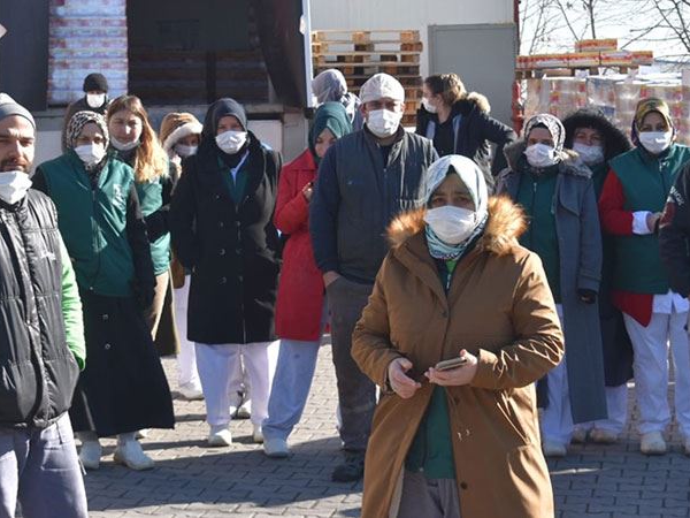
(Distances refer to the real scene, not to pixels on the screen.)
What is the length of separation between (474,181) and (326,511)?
105 inches

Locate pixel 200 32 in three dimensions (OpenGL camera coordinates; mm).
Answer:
(-2002, 3135, -19928)

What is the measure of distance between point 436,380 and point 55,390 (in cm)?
130

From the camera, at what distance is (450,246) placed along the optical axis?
15.3 feet

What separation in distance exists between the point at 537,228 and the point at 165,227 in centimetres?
211

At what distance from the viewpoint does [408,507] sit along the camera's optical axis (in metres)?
4.62

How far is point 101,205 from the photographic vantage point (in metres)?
7.51

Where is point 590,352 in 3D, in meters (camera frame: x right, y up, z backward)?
(1.33, -0.51, -7.77)

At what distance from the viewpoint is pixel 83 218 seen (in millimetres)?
7464

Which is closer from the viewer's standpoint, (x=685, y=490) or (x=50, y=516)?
(x=50, y=516)

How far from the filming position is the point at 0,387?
15.2 feet

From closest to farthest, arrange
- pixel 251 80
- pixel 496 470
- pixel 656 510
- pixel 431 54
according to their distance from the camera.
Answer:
pixel 496 470 → pixel 656 510 → pixel 251 80 → pixel 431 54

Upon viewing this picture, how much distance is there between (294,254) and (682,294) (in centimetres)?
215

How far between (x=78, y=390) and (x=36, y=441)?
2.81m

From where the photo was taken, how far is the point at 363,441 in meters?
7.45

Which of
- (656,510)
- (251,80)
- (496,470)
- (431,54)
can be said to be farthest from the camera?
(431,54)

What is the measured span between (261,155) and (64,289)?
10.6 ft

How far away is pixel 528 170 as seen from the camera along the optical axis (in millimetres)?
7736

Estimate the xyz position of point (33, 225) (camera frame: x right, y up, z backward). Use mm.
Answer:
(-1051, 115, -4859)

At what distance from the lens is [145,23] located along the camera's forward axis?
65.2 feet

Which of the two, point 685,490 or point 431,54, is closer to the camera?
point 685,490

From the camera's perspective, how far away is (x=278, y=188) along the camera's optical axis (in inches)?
315

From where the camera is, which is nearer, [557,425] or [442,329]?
[442,329]
